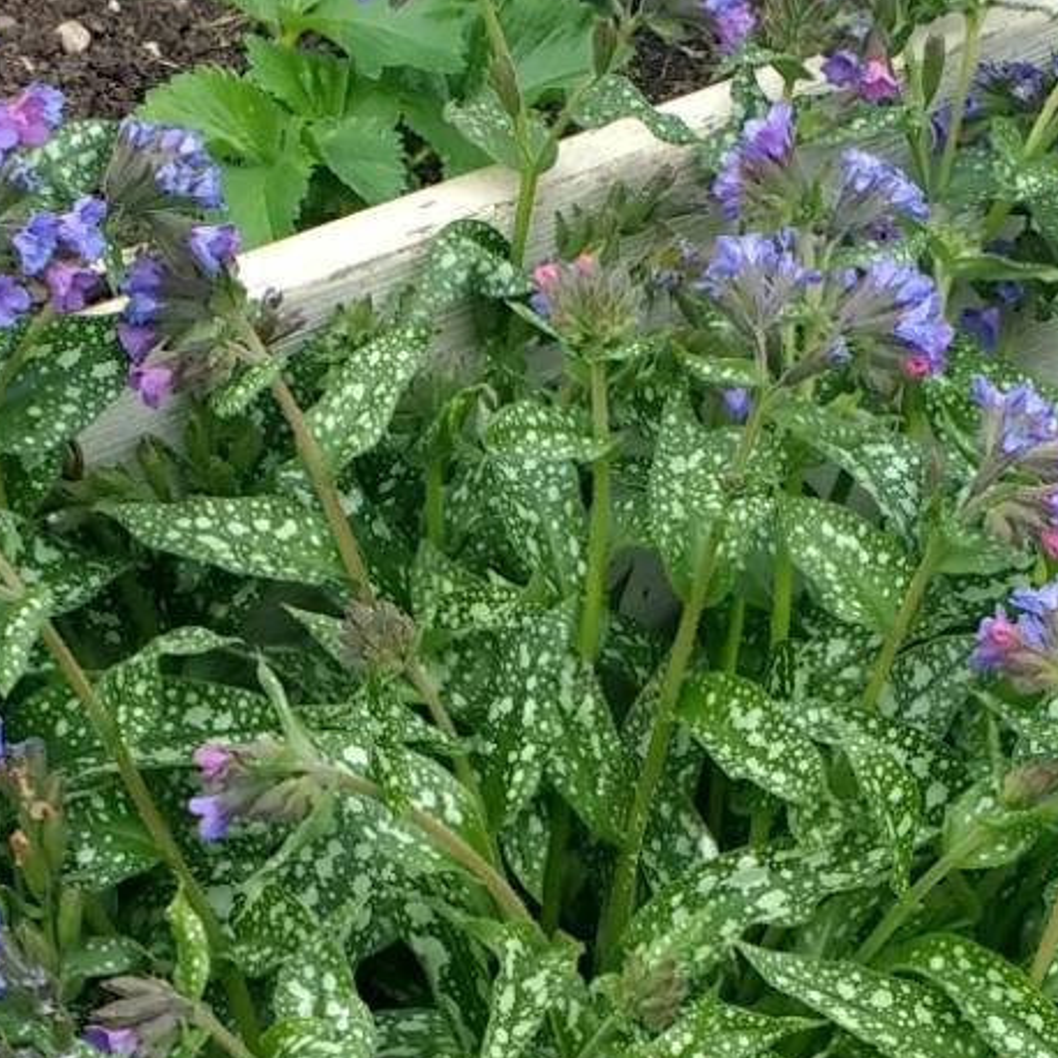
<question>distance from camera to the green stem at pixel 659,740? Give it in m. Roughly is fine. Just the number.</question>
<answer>1.3</answer>
